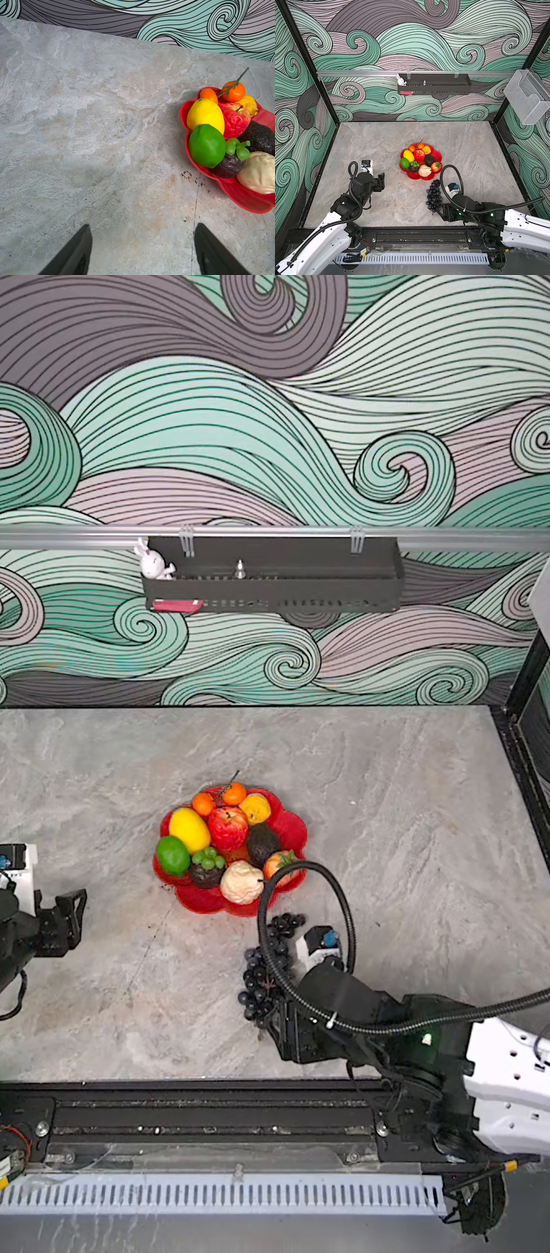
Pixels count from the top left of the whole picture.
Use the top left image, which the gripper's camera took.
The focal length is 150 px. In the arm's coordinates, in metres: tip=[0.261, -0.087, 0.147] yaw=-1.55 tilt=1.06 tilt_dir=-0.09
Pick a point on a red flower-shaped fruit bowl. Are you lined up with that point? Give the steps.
Red flower-shaped fruit bowl: pixel (259, 204)
Spot straight below the gripper: (121, 241)
Error right in the picture ≈ 0.201 m
Error up in the picture ≈ 0.043 m
Picture right, in the arm's axes = (cos(yaw), sin(yaw)) = (cos(-1.55), sin(-1.55)) = (0.021, -1.000)
Picture up, in the arm's axes = (-sin(yaw), cos(yaw)) = (1.000, 0.021)
Move = error right × picture right + error up × picture up = 0.201 × (0.021, -1.000) + 0.043 × (1.000, 0.021) = (0.047, -0.200) m
Target = tip + move = (0.261, -0.087) + (0.047, -0.200) = (0.308, -0.287) m
Distance to move = √(0.047² + (-0.200)²) = 0.205 m
Lined up (within 0.02 m)? 0.205 ≥ 0.02, so no
